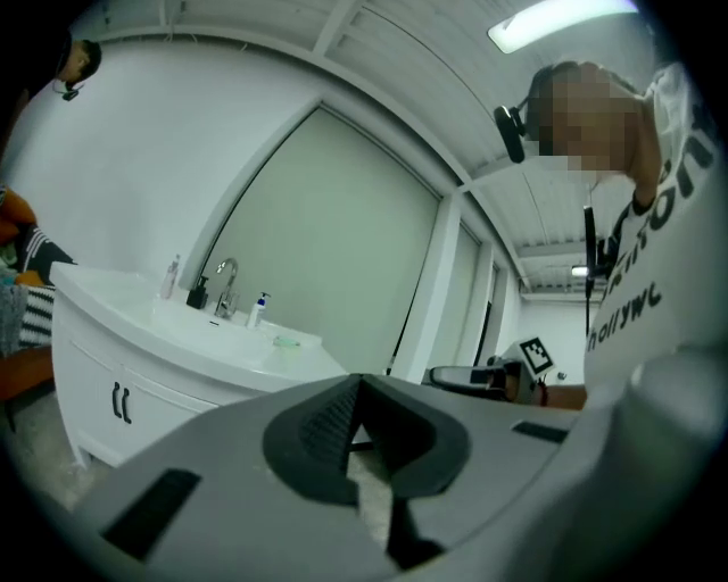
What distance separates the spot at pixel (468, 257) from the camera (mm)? 1898
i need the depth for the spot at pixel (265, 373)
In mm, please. 344
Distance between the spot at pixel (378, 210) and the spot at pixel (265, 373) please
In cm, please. 131.1
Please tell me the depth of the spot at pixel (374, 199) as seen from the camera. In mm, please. 1272
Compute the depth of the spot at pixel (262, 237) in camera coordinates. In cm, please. 90.4
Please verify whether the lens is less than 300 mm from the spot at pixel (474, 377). Yes
